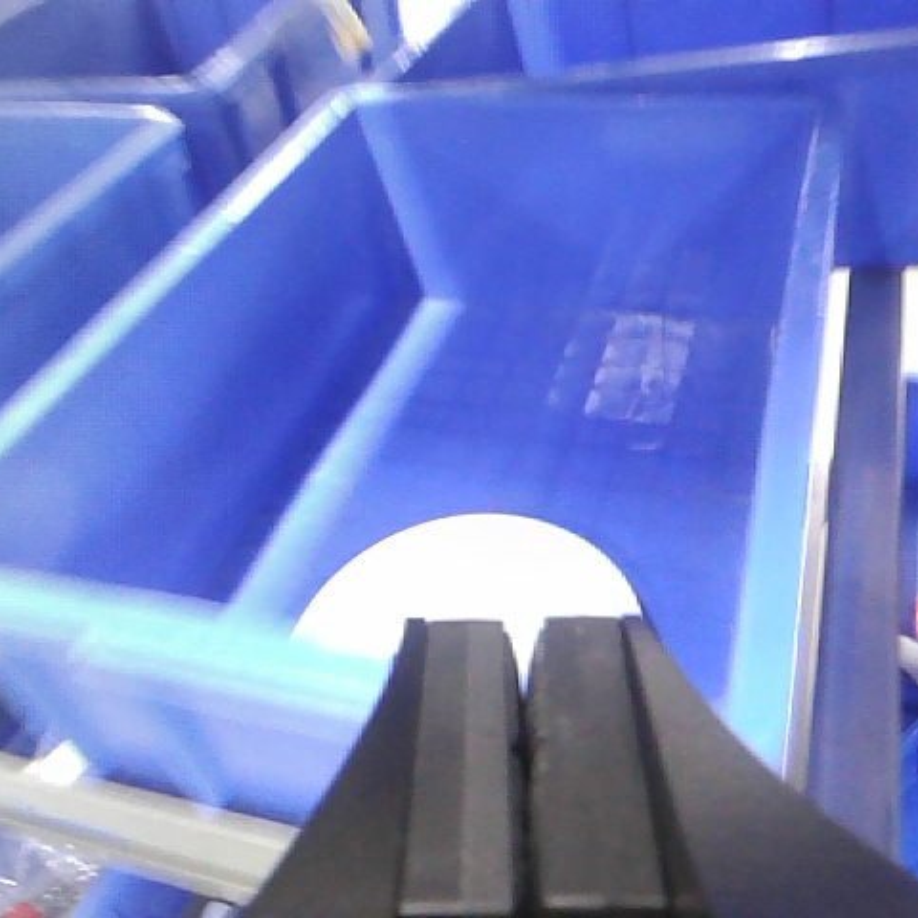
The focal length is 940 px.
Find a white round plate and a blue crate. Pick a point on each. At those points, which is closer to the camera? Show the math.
White round plate: pixel (461, 570), depth ≈ 51.1 cm
Blue crate: pixel (540, 327), depth ≈ 76.0 cm
Depths: 51.1 < 76.0
Closer to the camera: white round plate
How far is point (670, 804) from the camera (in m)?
0.080
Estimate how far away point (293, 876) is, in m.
0.074
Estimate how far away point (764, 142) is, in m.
0.621
